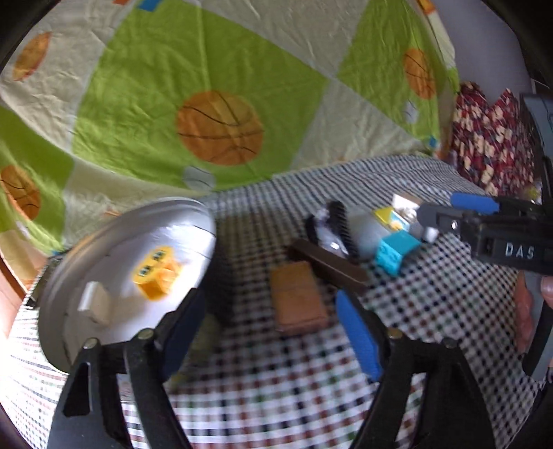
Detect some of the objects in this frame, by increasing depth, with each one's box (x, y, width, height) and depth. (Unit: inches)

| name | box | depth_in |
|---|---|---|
| orange rectangular block | [270, 261, 59, 75] | 6.7 |
| cyan toy block | [375, 230, 46, 46] | 7.4 |
| dark brown bar | [288, 239, 81, 56] | 7.6 |
| yellow toy block | [133, 246, 48, 54] | 7.7 |

